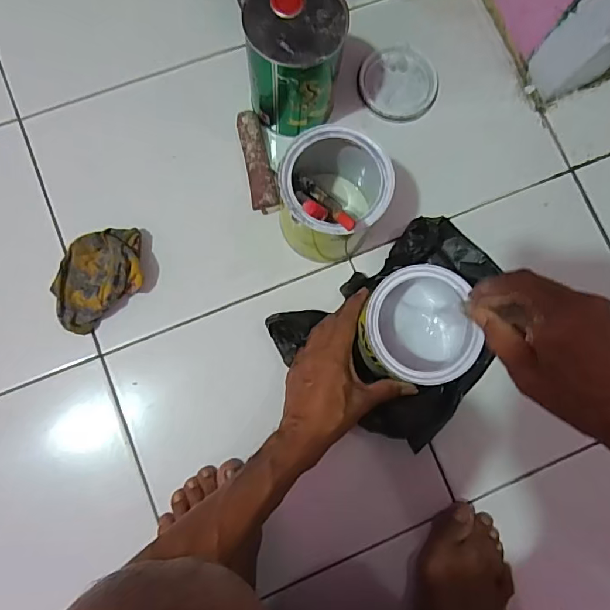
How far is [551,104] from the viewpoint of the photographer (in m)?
0.580

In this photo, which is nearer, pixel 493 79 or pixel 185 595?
pixel 185 595

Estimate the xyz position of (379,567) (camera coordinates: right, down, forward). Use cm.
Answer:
(7.9, 27.9, 51.0)

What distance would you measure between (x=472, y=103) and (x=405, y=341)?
0.327 metres

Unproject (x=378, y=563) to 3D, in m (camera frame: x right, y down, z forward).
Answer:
(0.078, 0.275, 0.511)

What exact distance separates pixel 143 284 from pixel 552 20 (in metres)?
0.543

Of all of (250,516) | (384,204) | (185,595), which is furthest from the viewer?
(384,204)

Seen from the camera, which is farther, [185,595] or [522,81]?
[522,81]

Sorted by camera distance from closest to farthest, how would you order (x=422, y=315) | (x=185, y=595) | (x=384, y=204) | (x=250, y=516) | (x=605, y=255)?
(x=185, y=595) < (x=250, y=516) < (x=384, y=204) < (x=422, y=315) < (x=605, y=255)

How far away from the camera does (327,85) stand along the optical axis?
487 mm

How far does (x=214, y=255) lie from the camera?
607mm

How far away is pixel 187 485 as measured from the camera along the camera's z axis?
0.493 meters

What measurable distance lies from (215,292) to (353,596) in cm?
38.2

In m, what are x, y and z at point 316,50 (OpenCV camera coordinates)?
(0.011, -0.235, 0.426)

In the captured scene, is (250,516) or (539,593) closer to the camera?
(250,516)

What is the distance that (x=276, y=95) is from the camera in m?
0.477

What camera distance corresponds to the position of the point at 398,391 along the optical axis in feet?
1.528

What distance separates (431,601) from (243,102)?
57.7 centimetres

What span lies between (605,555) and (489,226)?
374mm

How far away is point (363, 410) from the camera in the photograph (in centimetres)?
45.7

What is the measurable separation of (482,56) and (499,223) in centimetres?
21.4

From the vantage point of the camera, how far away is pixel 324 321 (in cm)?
49.2

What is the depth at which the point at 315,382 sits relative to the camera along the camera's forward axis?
43.8cm
